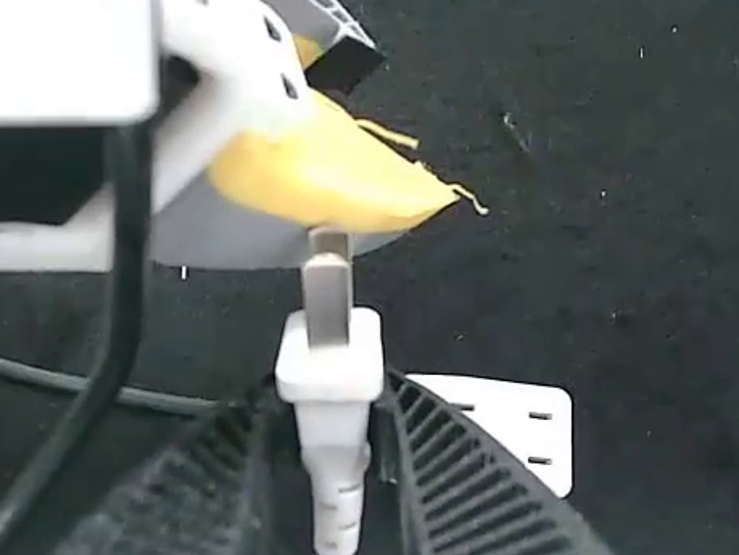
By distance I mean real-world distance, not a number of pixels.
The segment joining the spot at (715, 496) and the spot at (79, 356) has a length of 187 mm.
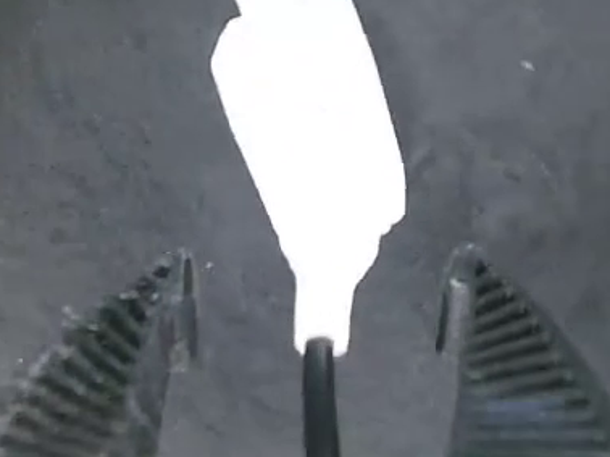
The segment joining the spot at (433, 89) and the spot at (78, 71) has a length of 81 mm.
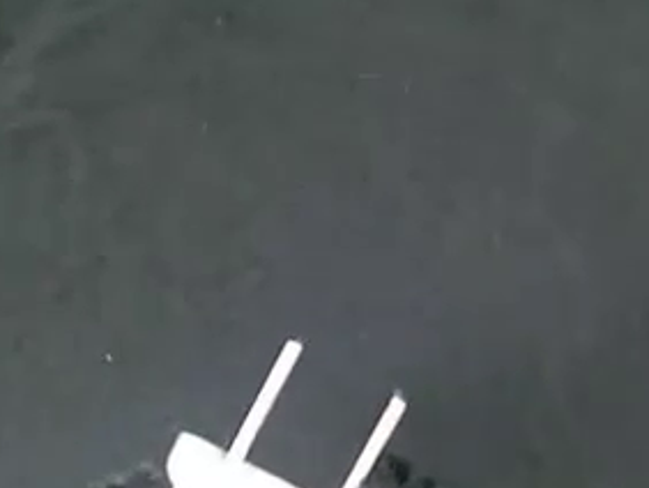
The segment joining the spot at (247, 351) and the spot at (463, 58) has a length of 67 mm.
